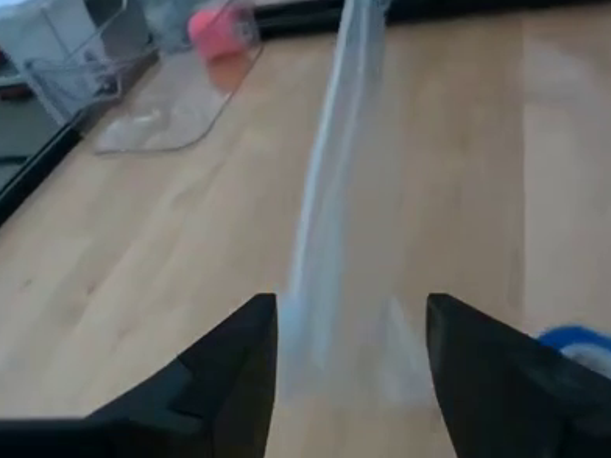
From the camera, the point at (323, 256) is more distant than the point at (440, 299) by 25.5 cm.
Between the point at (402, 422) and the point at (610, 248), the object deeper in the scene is the point at (610, 248).
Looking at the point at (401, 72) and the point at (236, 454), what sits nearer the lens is the point at (236, 454).
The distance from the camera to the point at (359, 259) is 34.6 cm.
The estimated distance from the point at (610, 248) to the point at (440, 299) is 25.4 cm.
